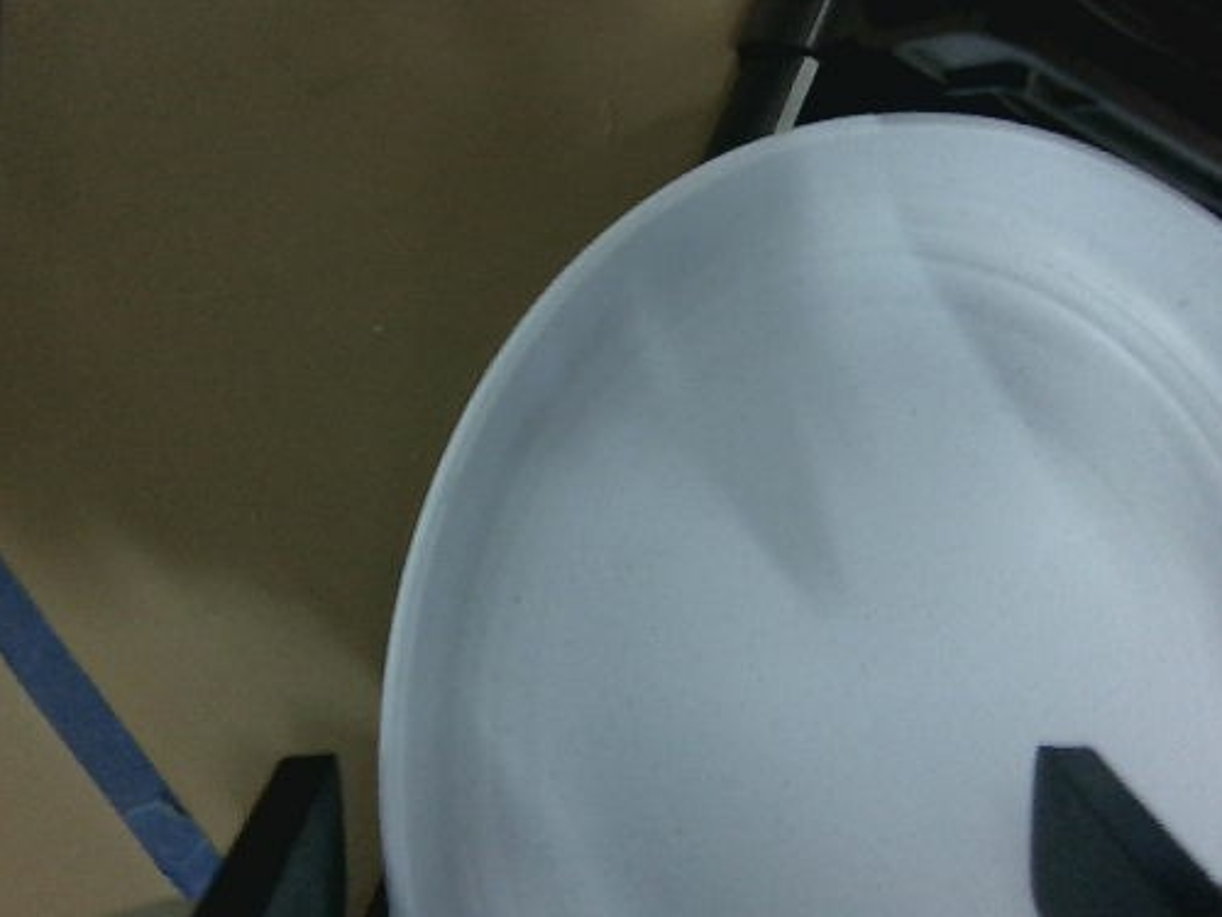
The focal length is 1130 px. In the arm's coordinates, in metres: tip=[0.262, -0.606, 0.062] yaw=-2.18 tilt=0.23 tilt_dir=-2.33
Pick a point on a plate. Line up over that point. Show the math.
Plate: pixel (917, 456)
Where the gripper would land: (621, 688)
Gap right in the image ≈ 0.058 m
Gap up in the image ≈ 0.036 m
Image right, in the arm's axes = (cos(yaw), sin(yaw)) = (cos(-2.18), sin(-2.18)) = (-0.572, -0.820)
Image up, in the arm's axes = (-sin(yaw), cos(yaw)) = (0.820, -0.572)
Move = gap right × image right + gap up × image up = 0.058 × (-0.572, -0.820) + 0.036 × (0.820, -0.572) = (-0.004, -0.068) m
New position = tip + move = (0.262, -0.606) + (-0.004, -0.068) = (0.258, -0.674) m
Distance to move = √((-0.004)² + (-0.068)²) = 0.068 m
Lined up already (within 0.02 m)? 0.068 ≥ 0.02, so no
